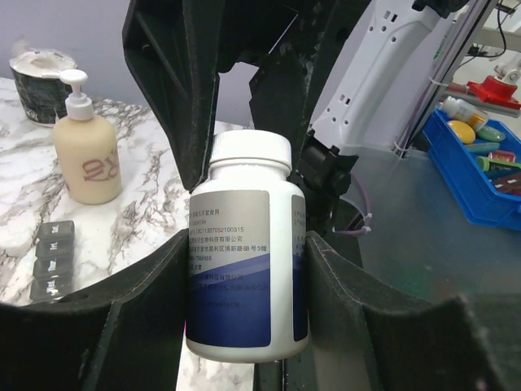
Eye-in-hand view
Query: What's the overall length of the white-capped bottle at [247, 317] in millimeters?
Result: About 84 mm.
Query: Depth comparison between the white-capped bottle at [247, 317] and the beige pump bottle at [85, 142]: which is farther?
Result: The beige pump bottle.
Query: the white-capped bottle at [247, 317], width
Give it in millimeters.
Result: About 44 mm.
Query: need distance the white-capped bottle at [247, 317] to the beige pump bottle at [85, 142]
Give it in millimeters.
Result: About 392 mm.
